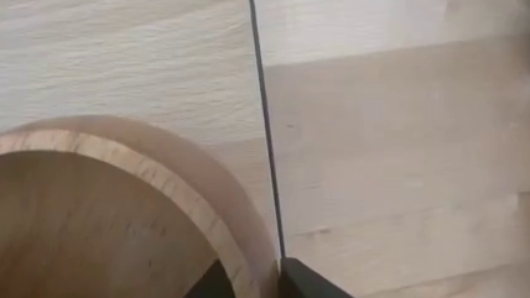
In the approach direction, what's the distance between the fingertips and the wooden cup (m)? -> The wooden cup: 0.028 m.
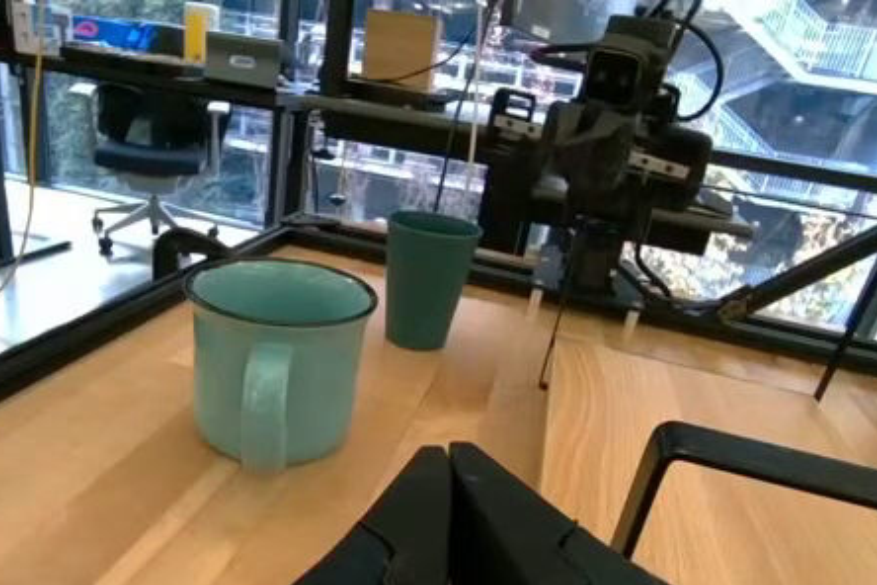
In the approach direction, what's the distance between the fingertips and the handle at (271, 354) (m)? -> The handle at (271, 354): 0.217 m.
